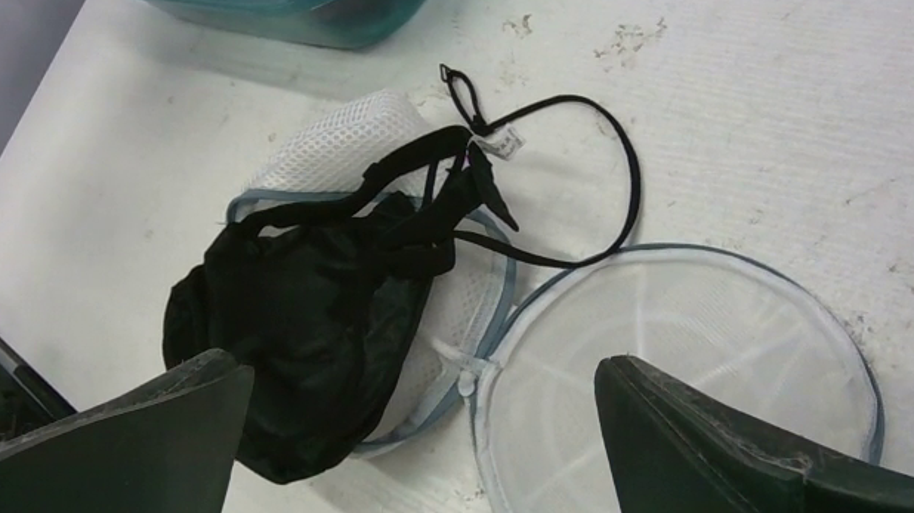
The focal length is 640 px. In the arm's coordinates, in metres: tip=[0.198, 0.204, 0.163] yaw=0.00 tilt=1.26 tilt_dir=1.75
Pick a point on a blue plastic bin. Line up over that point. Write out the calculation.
Blue plastic bin: at (346, 6)
Where the gripper would land: (602, 437)
Gap right in the picture ≈ -0.116 m
Gap up in the picture ≈ 0.250 m
Picture right, in the arm's axes = (cos(yaw), sin(yaw)) = (cos(0.00), sin(0.00)) = (1.000, 0.000)
Picture up, in the arm's axes = (-sin(yaw), cos(yaw)) = (0.000, 1.000)
Move = gap right × picture right + gap up × picture up = -0.116 × (1.000, 0.000) + 0.250 × (0.000, 1.000) = (-0.116, 0.250) m
Goal = tip + move = (0.198, 0.204) + (-0.116, 0.250) = (0.082, 0.454) m
Distance to move = √((-0.116)² + 0.250²) = 0.276 m
Already lined up (within 0.02 m)? 0.276 ≥ 0.02, so no
